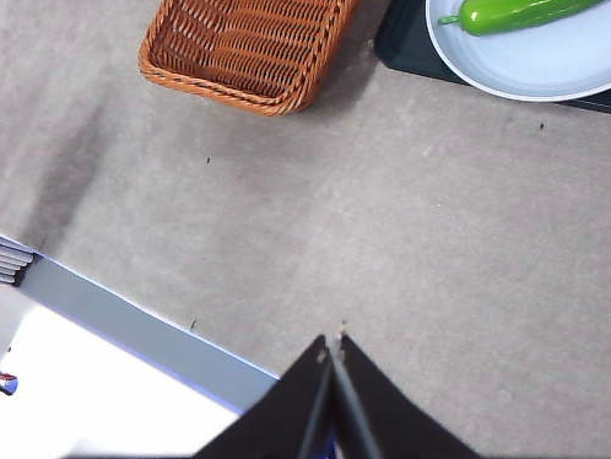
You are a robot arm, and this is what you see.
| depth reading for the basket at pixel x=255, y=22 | 55 centimeters |
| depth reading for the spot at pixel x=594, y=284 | 36 centimeters |
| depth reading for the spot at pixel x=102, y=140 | 61 centimeters |
